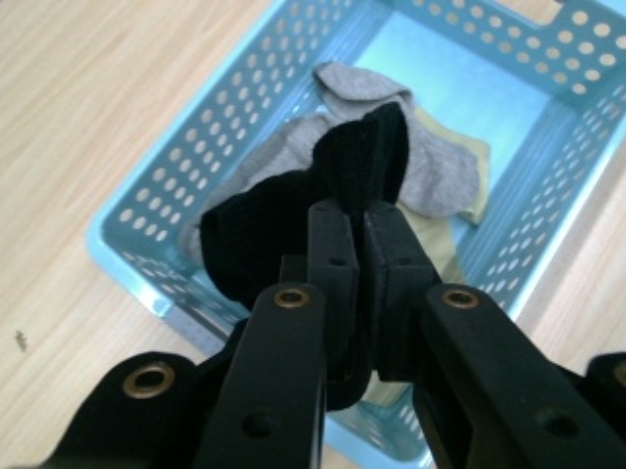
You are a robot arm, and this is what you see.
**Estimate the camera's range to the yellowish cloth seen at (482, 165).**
Around 30.2 centimeters.

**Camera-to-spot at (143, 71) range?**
Around 34.9 centimeters.

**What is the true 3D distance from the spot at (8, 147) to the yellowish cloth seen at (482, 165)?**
Around 36.6 centimeters.

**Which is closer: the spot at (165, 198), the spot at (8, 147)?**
The spot at (165, 198).

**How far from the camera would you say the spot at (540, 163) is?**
Around 30.6 centimeters.

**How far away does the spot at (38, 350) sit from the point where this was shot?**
Around 30.2 centimeters.

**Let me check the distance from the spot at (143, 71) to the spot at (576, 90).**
Around 33.3 centimeters.

